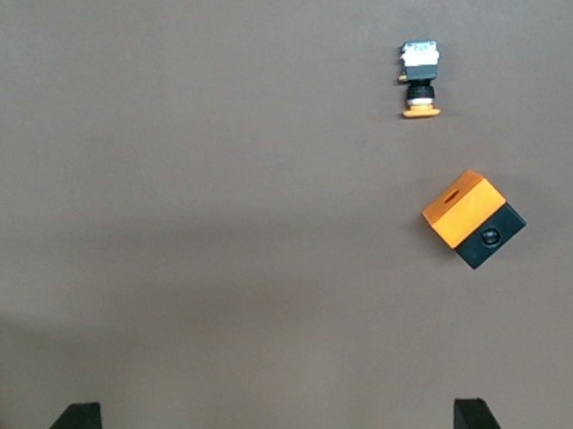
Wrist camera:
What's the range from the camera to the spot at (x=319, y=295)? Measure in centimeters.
69.2 centimetres

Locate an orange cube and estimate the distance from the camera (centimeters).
(x=476, y=217), 58.3 centimetres

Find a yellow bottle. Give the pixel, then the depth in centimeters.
I don't see any yellow bottle in this image.

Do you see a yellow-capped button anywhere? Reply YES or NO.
YES

